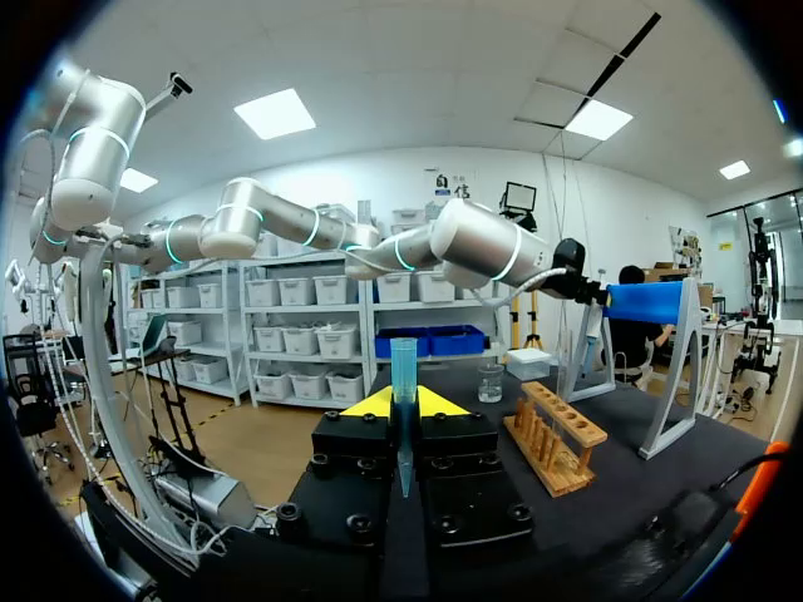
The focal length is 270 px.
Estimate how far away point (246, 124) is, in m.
1.76
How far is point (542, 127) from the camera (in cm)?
202.7
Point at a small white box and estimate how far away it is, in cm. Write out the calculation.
Location: (394, 285)
Edges: (377, 289), (410, 286)
Size in pixels = sqrt((410 - 377)**2 + (289 - 286)**2) = 33 px
Real size ~ 25.6 cm
Depth = focal length * real size / size in pixels = 270 * 25.6 / 33 = 209.5 cm
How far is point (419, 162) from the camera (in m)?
2.60
